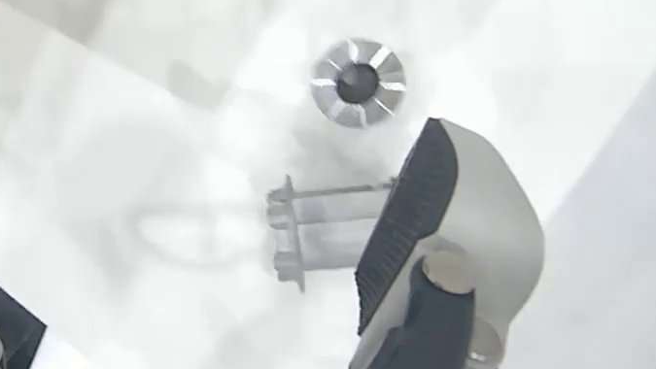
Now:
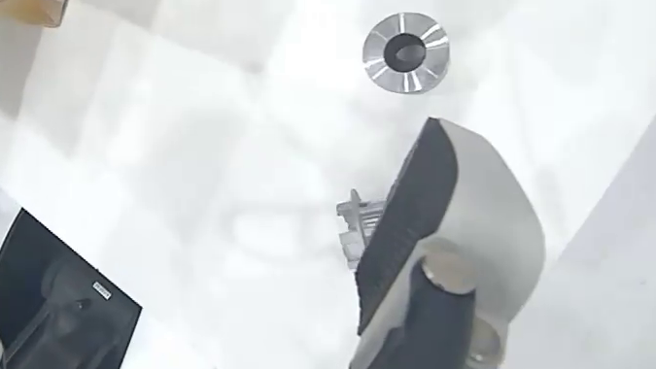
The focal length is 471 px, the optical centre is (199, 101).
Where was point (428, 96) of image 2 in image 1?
[374, 130]
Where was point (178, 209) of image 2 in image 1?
[98, 231]
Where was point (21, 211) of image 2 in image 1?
out of view
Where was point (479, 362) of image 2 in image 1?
on the gripper
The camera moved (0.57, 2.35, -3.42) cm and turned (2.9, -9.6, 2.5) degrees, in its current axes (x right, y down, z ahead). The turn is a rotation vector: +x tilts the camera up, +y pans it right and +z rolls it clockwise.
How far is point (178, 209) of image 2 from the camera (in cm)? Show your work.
Match in image 1: (98, 231)
Lens distortion: small
Corrected for the turn = (98, 231) rotated by (-2.9, 9.6, -2.5) degrees = (184, 257)
Parallax in y = 257 - 209 = 48 px
Pixels from centre = 257 - 101 = 156 px
Depth = (focal length * move down - pixels from centre * move ahead) / parallax = (471 * 2.35 - 156 * (-3.42)) / 48 = (1106.85 - (-533.52)) / 48 = 1640.37 / 48 = 34.2 cm
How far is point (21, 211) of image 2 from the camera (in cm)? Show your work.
Match in image 1: out of view, so can't triangulate
Estimated depth ≈ 80.0 cm
